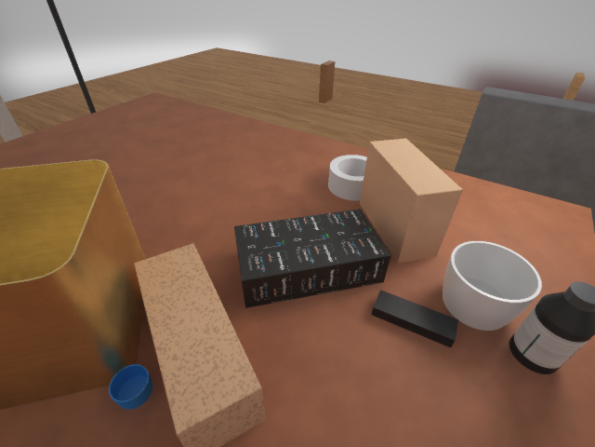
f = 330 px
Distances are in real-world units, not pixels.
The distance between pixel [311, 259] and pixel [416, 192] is 0.17 metres.
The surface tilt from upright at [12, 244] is 0 degrees.
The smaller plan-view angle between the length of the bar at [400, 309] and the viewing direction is 63 degrees.
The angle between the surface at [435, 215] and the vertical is 0 degrees.
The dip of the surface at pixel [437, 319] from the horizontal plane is 0 degrees.
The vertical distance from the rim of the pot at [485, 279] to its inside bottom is 0.07 metres.
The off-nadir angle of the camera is 51 degrees.
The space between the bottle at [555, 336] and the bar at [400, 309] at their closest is 0.07 metres.
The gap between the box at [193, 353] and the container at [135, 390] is 0.02 metres.
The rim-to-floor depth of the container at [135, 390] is 0.02 metres.
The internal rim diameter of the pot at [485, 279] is 0.10 metres.
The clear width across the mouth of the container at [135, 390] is 0.04 metres.
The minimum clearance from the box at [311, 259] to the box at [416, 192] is 0.04 metres.
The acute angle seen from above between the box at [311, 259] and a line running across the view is 13 degrees.
